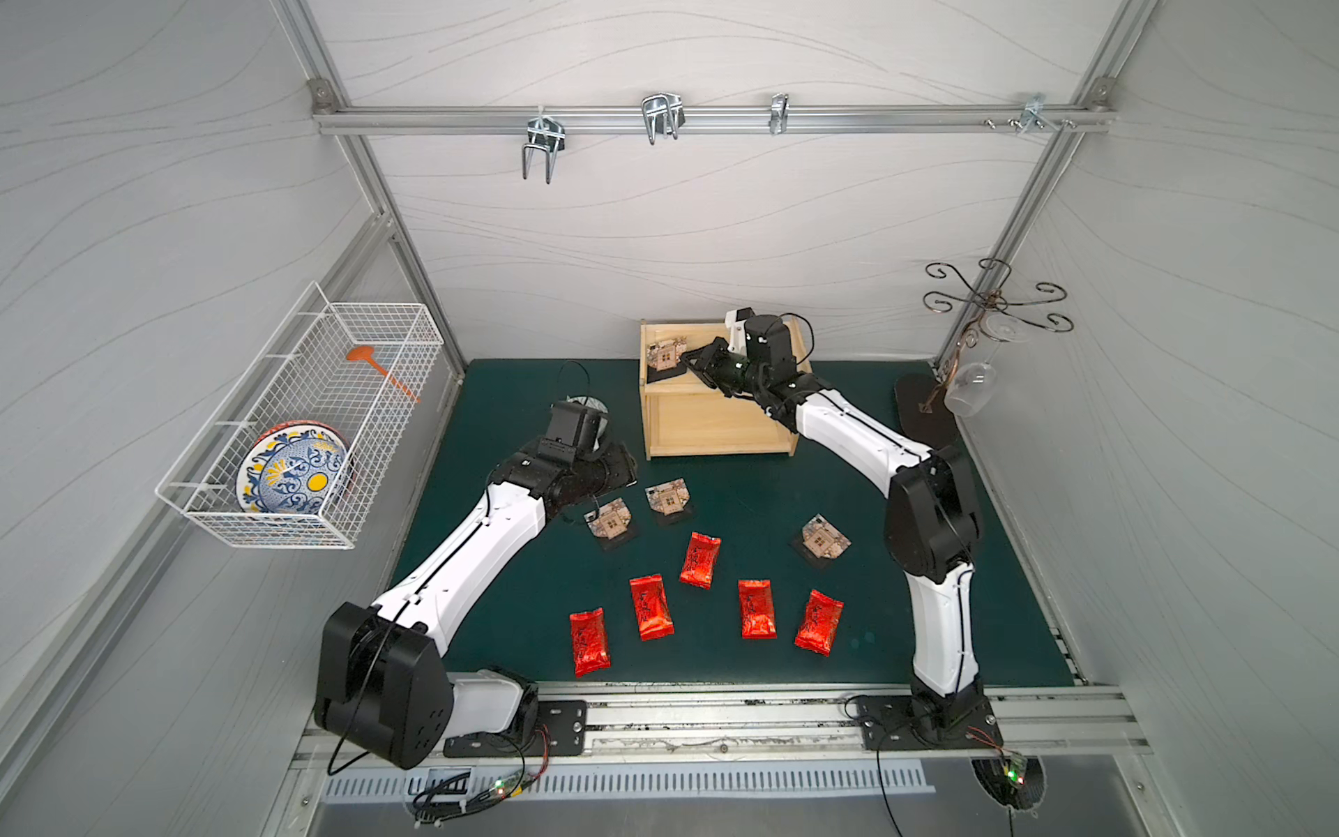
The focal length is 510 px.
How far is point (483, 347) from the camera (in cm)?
123.3
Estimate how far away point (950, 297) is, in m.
0.901
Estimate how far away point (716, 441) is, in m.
1.074
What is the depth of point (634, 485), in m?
0.763
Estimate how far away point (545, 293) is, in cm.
110.7
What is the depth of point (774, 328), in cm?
70.6
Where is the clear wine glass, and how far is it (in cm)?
(970, 378), 91.8 cm
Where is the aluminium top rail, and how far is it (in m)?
(357, 123), 0.805 m
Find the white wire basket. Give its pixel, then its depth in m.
(351, 379), 0.774 m
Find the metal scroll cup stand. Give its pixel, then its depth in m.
(938, 302), 0.877 m
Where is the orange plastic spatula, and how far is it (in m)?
(360, 352), 0.799 m
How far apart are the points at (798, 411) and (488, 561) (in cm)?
42.4
